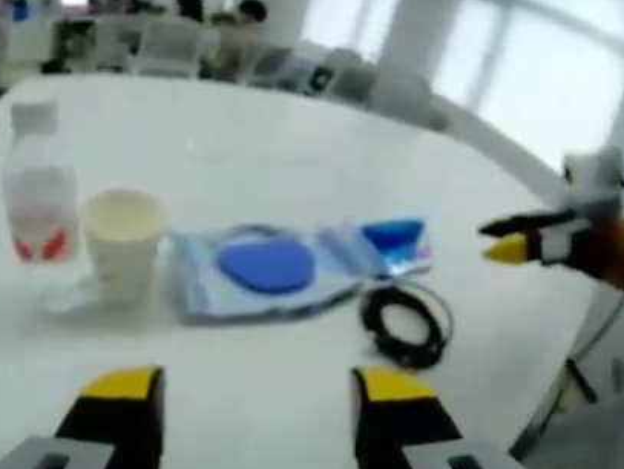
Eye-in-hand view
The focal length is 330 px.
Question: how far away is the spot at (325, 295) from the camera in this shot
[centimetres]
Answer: 32.4 cm.

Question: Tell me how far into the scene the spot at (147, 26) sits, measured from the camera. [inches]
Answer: 67.6 in.

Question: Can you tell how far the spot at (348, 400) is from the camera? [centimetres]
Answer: 25.0 cm.

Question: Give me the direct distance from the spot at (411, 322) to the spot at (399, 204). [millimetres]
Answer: 314 mm.

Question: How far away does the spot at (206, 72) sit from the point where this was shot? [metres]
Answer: 2.242 m.

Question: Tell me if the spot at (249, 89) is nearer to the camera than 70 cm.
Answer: No.

